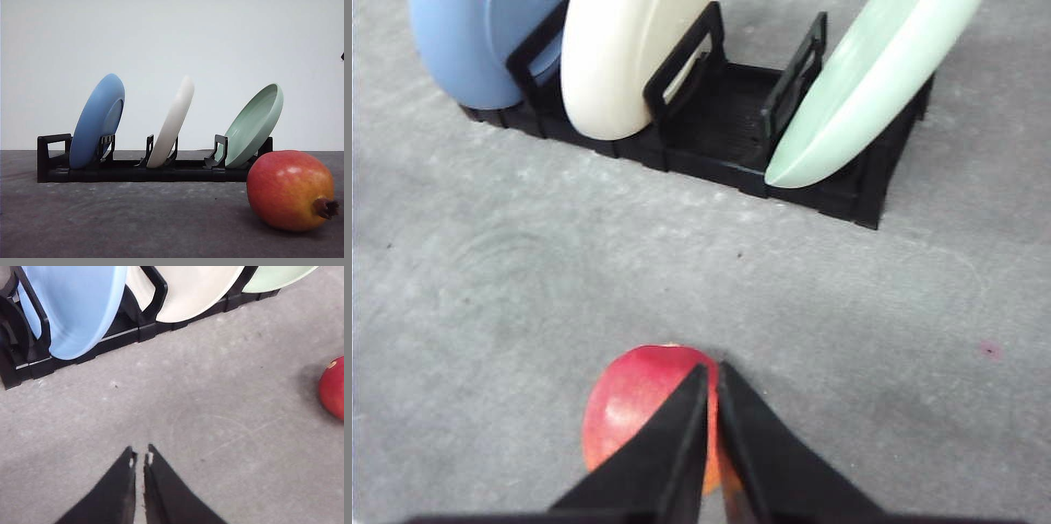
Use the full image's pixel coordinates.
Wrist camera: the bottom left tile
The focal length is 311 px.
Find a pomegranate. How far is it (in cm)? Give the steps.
Location: (338, 389)
Opposite edges: (334, 359), (334, 416)
Span in pixels = 416 - 359 = 57 px
True span ≈ 6.6 cm
Depth = focal length × true span / span in pixels = 311 × 6.6 / 57 = 36.0 cm
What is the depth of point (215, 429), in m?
0.345
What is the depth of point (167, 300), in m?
0.375
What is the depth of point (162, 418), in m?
0.341
